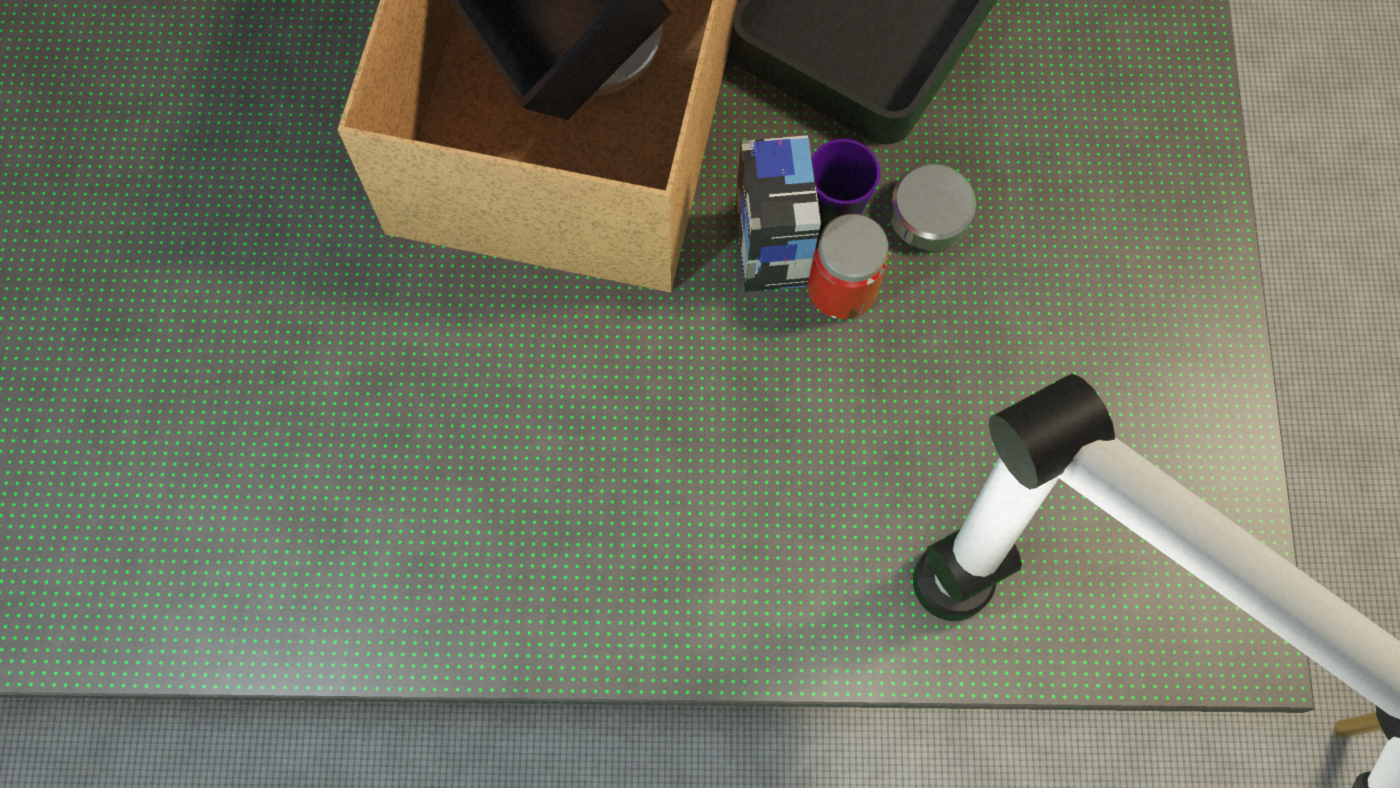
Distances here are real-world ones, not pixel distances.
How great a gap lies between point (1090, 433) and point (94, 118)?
3.639ft

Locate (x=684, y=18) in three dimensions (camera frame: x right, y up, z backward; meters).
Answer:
(-0.017, 0.406, -1.579)

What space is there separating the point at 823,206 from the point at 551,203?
27.2cm

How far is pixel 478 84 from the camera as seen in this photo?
155.0 centimetres

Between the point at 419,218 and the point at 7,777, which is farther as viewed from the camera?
the point at 7,777

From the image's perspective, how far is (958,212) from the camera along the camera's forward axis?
1475mm

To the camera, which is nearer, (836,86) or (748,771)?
(836,86)

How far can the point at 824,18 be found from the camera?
62.24 inches

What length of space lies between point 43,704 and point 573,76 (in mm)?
1466

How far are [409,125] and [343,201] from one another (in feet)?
0.348

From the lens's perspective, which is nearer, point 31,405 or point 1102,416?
point 1102,416

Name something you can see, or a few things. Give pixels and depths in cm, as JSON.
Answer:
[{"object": "jar", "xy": [848, 266], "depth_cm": 137.4}, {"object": "box", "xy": [776, 212], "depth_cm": 134.2}]

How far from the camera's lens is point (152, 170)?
1516mm

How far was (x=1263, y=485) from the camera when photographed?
142.5cm

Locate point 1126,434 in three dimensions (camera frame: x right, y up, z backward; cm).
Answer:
(42.1, -4.0, -144.0)

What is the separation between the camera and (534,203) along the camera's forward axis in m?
1.347

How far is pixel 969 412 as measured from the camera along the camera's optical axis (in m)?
1.445

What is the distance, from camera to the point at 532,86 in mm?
1435
